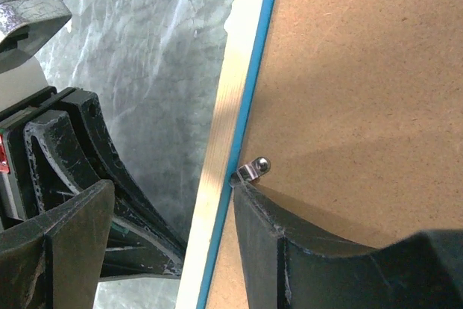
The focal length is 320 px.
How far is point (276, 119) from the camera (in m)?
0.141
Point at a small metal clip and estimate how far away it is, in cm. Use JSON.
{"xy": [253, 170], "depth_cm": 14.9}
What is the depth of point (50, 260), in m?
0.081
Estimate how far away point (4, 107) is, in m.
0.150
